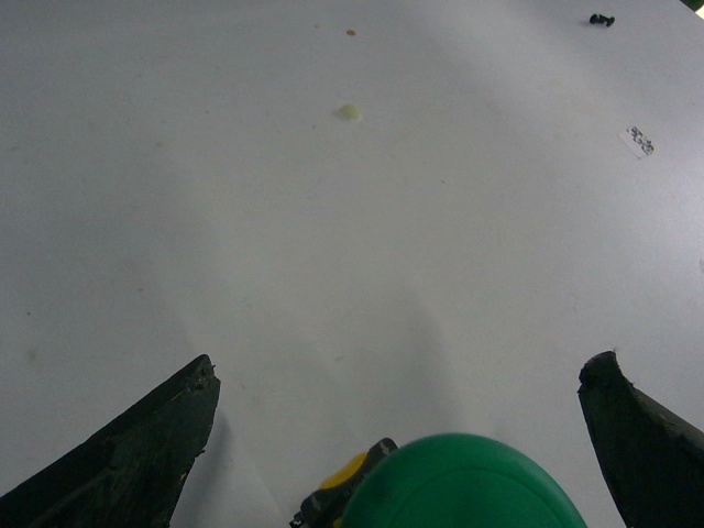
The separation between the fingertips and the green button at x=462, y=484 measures 3.4cm.
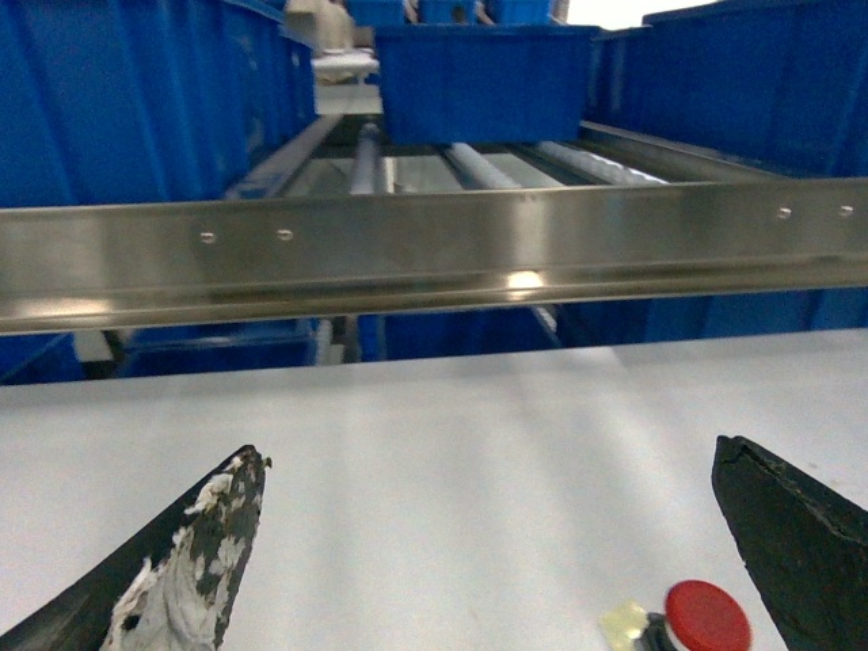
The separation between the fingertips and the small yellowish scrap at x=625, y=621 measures 28.3cm.
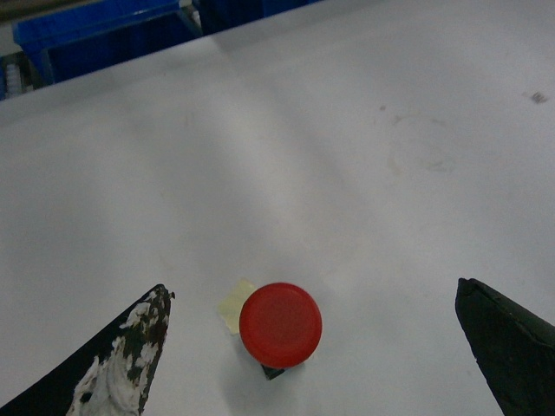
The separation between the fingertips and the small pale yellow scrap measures 14.3cm.
